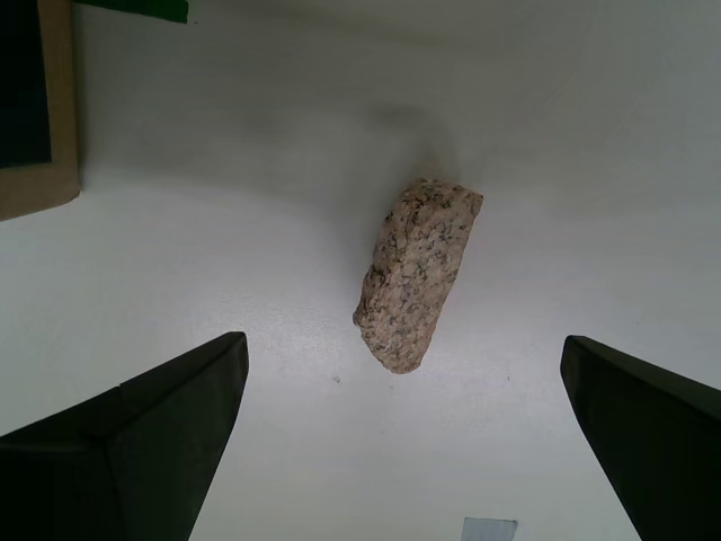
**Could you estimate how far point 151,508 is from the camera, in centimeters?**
About 6.8 centimeters from the camera.

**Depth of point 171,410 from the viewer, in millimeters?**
I'd estimate 72 millimeters.

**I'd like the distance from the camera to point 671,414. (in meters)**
The depth is 0.072 meters.

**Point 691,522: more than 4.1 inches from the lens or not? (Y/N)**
N

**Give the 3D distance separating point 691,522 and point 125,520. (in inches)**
Close to 3.4 inches.

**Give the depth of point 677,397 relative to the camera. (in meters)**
Roughly 0.072 meters.

